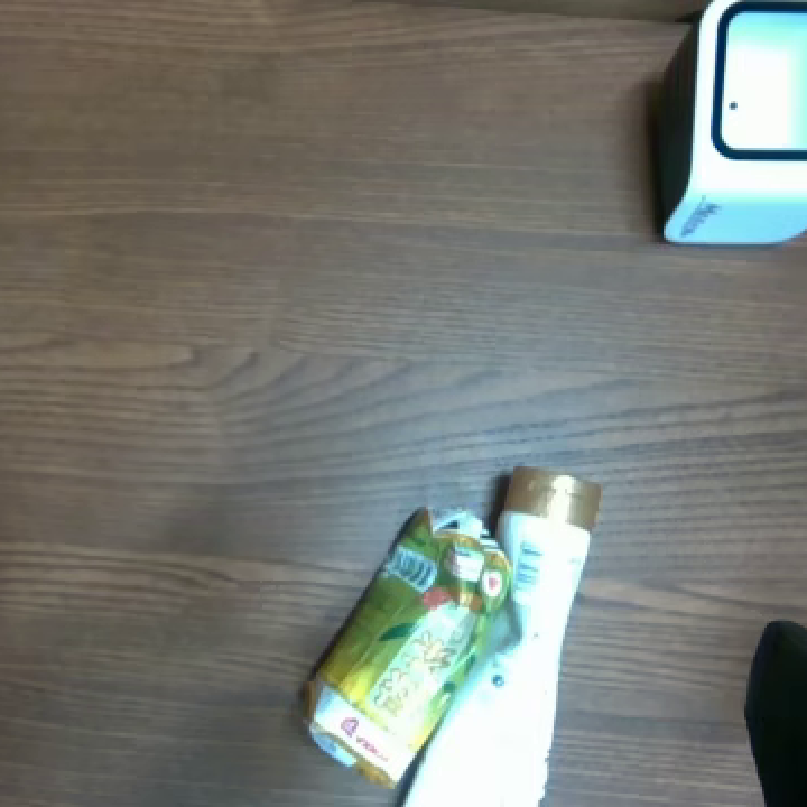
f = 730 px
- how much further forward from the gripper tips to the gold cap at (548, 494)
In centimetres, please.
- 24.8 centimetres more.
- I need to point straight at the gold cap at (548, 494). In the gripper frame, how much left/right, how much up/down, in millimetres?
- The gripper should go 99 millimetres to the right and 135 millimetres down.
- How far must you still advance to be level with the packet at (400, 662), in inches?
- Around 7.8 inches forward.
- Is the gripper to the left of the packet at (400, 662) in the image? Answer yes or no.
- Yes.
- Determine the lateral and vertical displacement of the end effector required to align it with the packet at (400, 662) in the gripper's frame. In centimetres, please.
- The in-plane displacement from the gripper axis to the packet at (400, 662) amounts to 2.2 centimetres to the right and 20.1 centimetres down.
